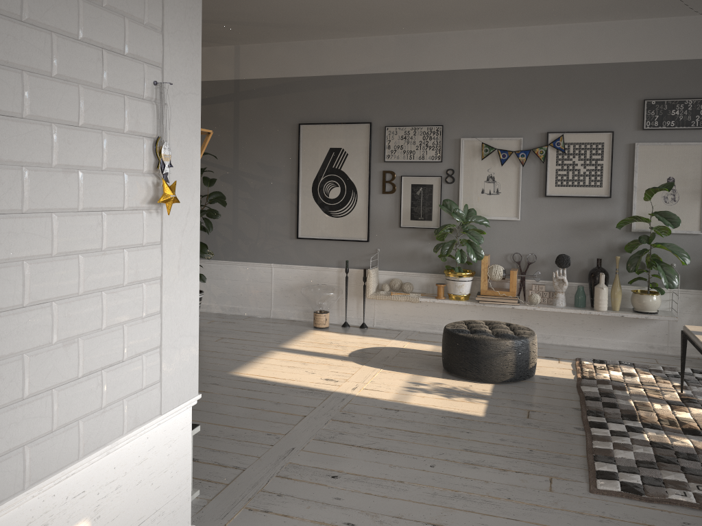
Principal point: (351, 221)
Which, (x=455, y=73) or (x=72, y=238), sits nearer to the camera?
(x=72, y=238)

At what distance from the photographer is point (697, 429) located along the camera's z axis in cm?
360

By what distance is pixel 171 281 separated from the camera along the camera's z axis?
7.04ft

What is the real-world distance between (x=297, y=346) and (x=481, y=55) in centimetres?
328

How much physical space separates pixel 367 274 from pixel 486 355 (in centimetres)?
183

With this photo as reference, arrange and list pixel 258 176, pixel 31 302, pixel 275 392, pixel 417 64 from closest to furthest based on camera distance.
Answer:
1. pixel 31 302
2. pixel 275 392
3. pixel 417 64
4. pixel 258 176

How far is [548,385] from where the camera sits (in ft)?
14.7

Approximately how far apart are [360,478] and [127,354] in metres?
1.51

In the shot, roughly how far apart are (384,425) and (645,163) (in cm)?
351

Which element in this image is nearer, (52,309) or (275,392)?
(52,309)

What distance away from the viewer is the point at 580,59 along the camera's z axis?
5.60 m

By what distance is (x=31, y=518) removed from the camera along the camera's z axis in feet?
5.32

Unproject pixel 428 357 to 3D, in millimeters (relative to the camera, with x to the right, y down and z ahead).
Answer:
(666, 1162, 5193)

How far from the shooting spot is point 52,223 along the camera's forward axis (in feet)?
5.34

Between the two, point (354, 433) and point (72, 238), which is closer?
point (72, 238)

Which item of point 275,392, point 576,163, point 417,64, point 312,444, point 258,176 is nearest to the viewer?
point 312,444

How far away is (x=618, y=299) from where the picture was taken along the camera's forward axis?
5.35 meters

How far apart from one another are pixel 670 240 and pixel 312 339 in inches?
133

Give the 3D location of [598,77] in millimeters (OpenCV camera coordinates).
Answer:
(2271, -1320, 5559)

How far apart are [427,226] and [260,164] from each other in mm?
1984

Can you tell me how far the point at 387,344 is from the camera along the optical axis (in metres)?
5.60

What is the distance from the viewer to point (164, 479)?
218 centimetres

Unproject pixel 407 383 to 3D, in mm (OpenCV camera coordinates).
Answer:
(415, 1188, 4455)
